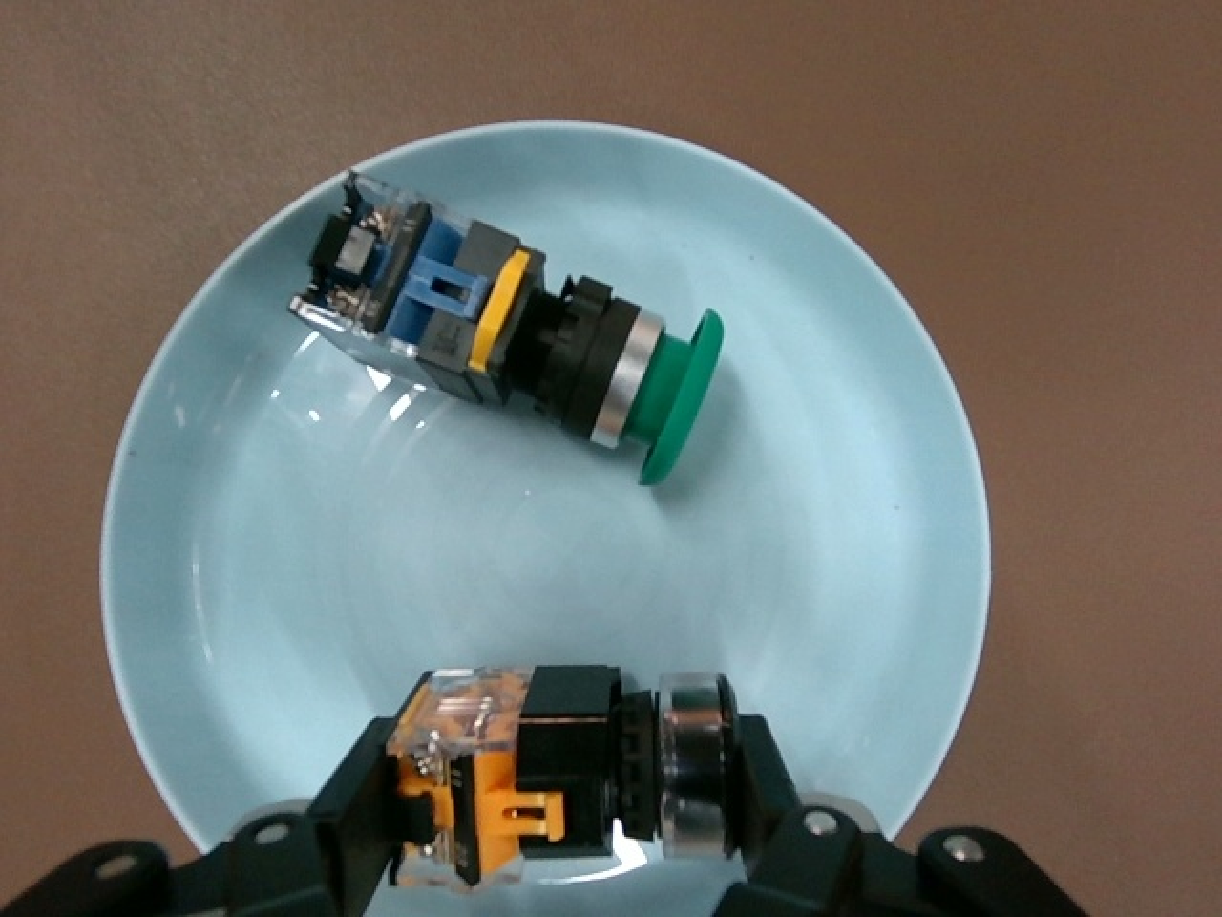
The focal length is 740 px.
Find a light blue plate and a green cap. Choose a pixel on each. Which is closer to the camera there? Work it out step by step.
Light blue plate: at (329, 530), depth ≈ 16.8 cm
Green cap: at (676, 381), depth ≈ 14.6 cm
Compare the depths: 14.6 < 16.8
Closer: green cap
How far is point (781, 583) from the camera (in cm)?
17.5
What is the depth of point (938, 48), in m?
0.186
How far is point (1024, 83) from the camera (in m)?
0.187
